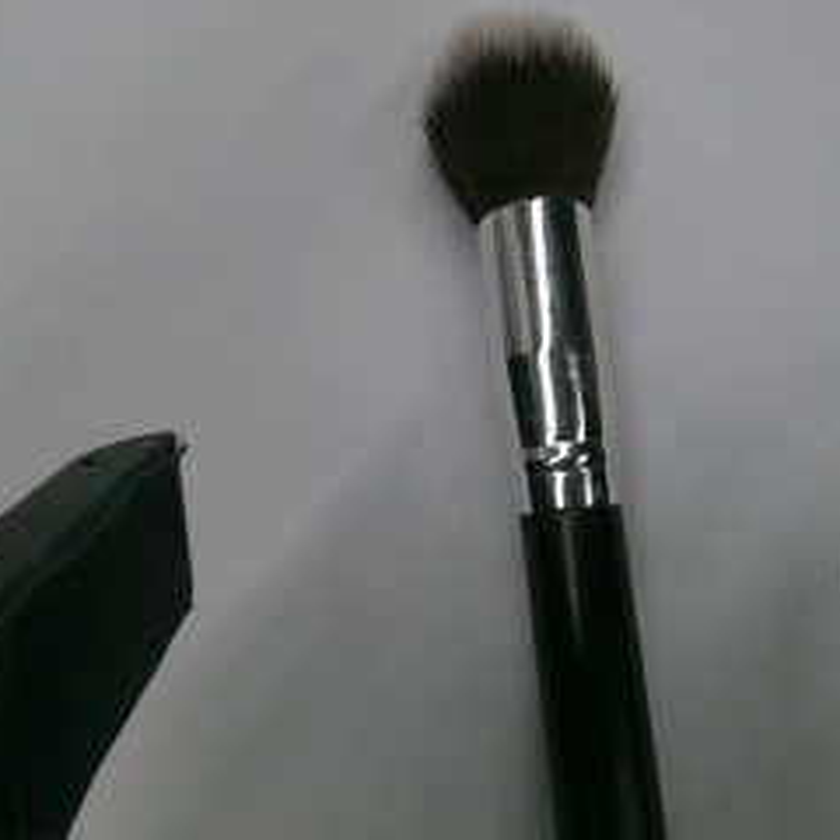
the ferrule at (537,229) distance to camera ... 0.124 meters
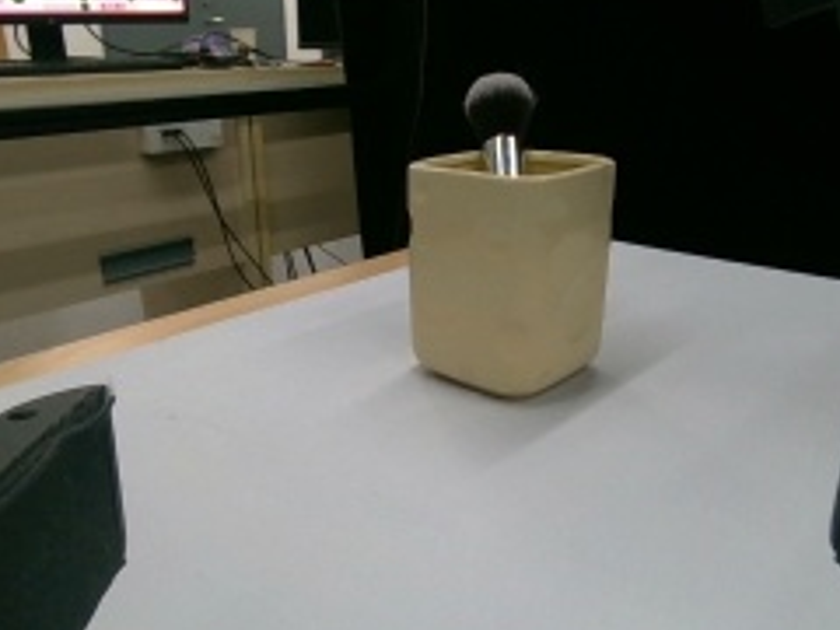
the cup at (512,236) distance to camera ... 0.340 meters
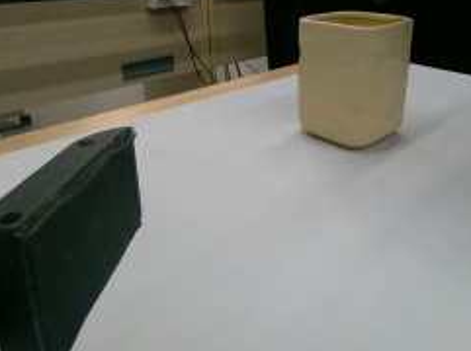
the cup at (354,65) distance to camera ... 0.346 meters
